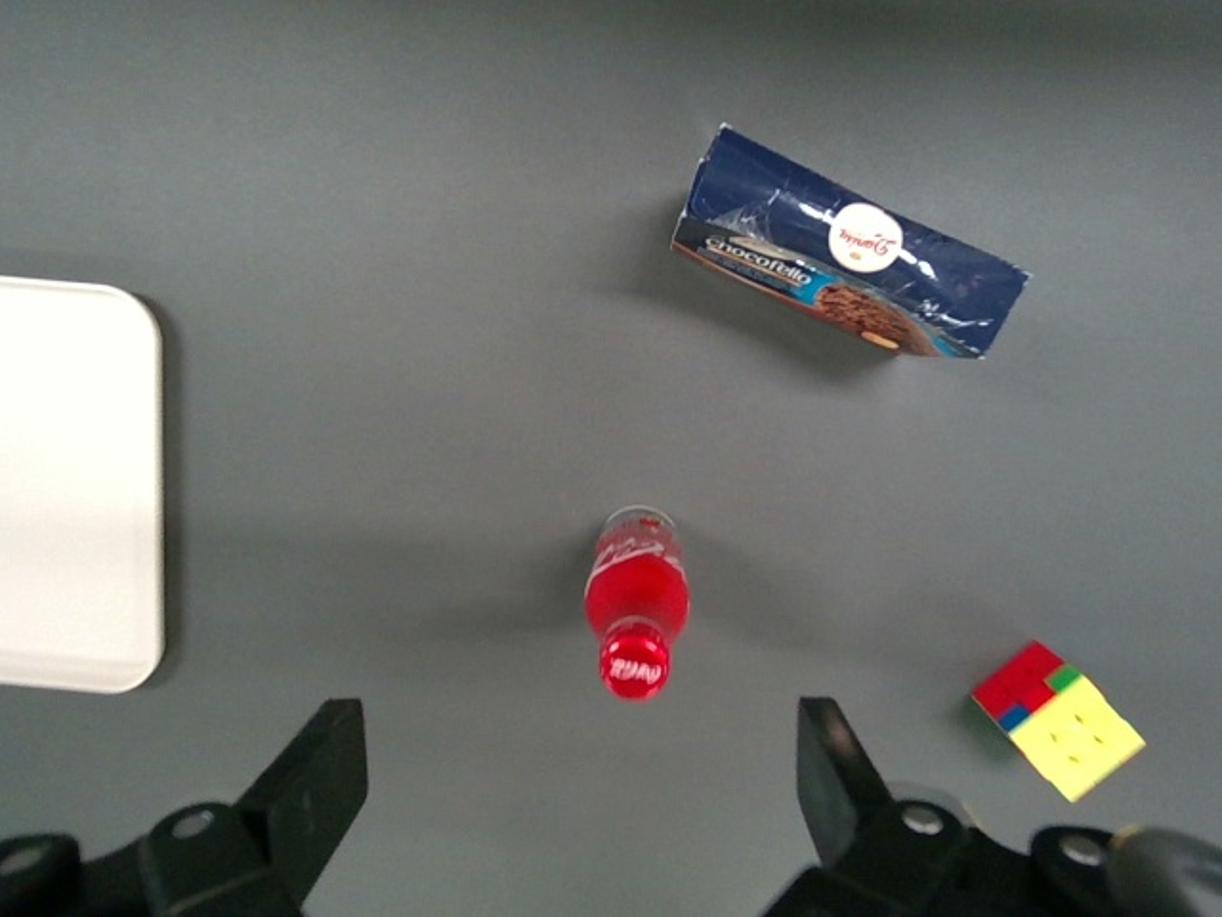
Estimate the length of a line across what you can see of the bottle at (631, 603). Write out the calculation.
True size ≈ 5.1 cm
Opposite edges: (585, 603), (688, 603)
Apparent size = 688 − 585 = 103 px
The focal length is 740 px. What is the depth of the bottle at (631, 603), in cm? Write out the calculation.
Distance = focal length × true size ÷ apparent size = 740 × 5.1 ÷ 103 = 36.6 cm
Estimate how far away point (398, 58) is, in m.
0.44
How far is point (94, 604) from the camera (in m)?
0.49
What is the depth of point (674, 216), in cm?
44.5
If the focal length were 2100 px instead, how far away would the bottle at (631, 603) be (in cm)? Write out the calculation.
Distance = focal length × true size ÷ apparent size = 2100 × 5.1 ÷ 103 = 104.0 cm
